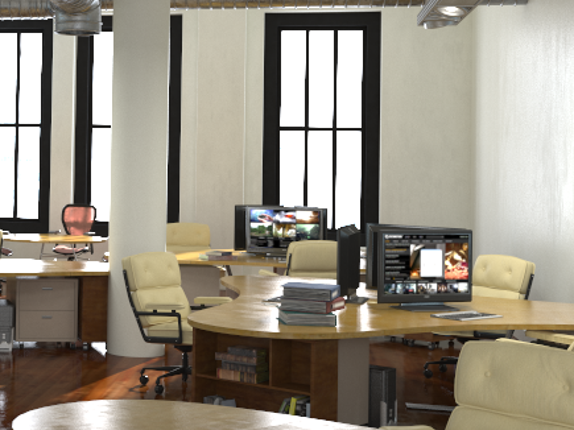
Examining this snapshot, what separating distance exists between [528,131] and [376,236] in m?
4.04

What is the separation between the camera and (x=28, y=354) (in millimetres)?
10308

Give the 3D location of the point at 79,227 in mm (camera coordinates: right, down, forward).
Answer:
(-2848, 202, 16394)

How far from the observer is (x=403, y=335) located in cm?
1231

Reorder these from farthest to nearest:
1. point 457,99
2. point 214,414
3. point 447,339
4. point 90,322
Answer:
point 457,99
point 447,339
point 90,322
point 214,414

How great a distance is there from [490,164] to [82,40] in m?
5.98

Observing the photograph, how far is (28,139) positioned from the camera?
23060 mm

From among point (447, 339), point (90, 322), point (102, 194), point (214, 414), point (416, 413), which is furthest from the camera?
point (102, 194)

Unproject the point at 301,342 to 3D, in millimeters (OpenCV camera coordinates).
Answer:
(70, 778, 7538)

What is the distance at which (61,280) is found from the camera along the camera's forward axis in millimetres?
10659

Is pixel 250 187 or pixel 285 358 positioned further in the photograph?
pixel 250 187

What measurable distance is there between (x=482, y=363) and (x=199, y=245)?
9771 mm

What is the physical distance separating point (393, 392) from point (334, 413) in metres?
0.78

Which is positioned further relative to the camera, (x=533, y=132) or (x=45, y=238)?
(x=45, y=238)

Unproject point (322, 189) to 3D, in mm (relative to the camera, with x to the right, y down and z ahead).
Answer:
(679, -533, 24860)

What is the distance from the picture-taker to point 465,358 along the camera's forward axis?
5126mm

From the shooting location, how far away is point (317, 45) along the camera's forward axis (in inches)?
973

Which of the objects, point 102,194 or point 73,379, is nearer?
point 73,379

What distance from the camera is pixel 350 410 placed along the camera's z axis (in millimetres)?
7830

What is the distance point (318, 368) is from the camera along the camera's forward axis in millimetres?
7259

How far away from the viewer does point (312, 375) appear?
23.7 ft

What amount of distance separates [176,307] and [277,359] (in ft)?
4.97

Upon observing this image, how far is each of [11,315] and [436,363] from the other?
3604mm
